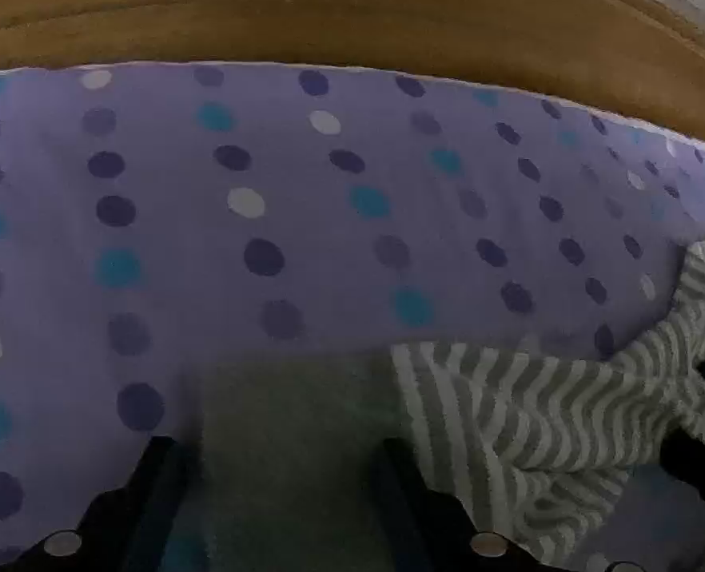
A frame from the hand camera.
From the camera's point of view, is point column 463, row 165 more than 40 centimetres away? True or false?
False
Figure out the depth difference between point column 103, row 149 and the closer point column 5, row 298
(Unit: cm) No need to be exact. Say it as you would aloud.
Three centimetres
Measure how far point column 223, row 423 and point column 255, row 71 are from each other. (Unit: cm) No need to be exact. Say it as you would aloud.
Thirteen centimetres
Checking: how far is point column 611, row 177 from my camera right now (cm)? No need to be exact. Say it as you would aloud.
Twenty-two centimetres
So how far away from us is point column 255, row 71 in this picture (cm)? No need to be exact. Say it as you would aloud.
Seventeen centimetres
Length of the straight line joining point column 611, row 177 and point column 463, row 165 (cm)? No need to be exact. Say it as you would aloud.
Nine centimetres
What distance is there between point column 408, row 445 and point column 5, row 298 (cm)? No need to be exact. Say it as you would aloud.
Eleven centimetres
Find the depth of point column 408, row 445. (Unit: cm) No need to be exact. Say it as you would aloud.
Eleven centimetres
